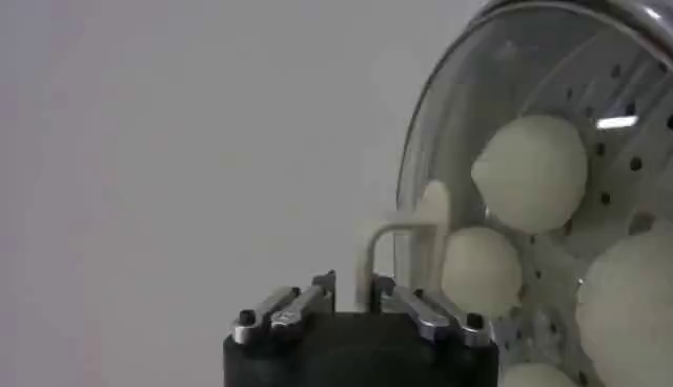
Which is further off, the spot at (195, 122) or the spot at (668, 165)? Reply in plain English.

Of the spot at (195, 122) and the spot at (668, 165), the more distant from the viewpoint is the spot at (195, 122).

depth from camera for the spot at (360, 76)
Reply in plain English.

The spot at (360, 76) is at a depth of 502mm.

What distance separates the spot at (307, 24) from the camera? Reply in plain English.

From the viewpoint of this photo, the spot at (307, 24) is 488mm away.

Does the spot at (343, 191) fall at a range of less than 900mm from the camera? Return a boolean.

true

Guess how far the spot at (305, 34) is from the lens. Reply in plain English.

In camera coordinates, the spot at (305, 34) has a depth of 490mm.

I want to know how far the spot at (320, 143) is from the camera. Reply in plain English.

The spot at (320, 143) lies at roughly 513mm from the camera.

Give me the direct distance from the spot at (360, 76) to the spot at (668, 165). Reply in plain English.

The spot at (668, 165) lies at a distance from the spot at (360, 76) of about 399mm.

